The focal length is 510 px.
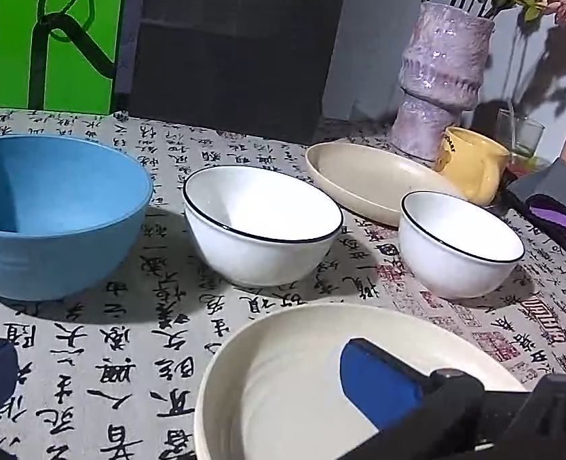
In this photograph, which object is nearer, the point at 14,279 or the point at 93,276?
the point at 14,279

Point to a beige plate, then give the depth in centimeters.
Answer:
(369, 177), 63.8 centimeters

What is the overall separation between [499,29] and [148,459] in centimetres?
120.8

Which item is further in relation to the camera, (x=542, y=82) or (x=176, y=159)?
(x=542, y=82)

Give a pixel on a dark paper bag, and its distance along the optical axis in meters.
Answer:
(237,4), 0.610 meters

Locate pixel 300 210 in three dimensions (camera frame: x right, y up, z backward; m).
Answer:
(0.014, 0.015, -0.405)

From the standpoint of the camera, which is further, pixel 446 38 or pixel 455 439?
pixel 446 38

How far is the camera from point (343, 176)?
623mm

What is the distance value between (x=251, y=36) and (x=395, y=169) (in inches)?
10.02

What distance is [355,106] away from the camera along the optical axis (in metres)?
1.82

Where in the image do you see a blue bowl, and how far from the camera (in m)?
(33,218), 0.351 m

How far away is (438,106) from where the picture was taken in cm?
75.2

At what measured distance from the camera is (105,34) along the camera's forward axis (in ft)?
1.96

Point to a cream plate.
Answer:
(291, 404)

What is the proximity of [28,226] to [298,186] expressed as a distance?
0.705 feet

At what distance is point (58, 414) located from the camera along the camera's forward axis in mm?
226

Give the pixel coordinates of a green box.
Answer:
(57, 11)

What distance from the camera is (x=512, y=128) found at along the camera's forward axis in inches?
32.21

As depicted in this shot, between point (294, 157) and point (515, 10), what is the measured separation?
78.5cm

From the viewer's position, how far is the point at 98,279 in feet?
0.95

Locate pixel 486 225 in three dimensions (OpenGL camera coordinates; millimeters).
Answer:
(194, 3, -455)

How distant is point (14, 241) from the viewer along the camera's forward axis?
227 millimetres
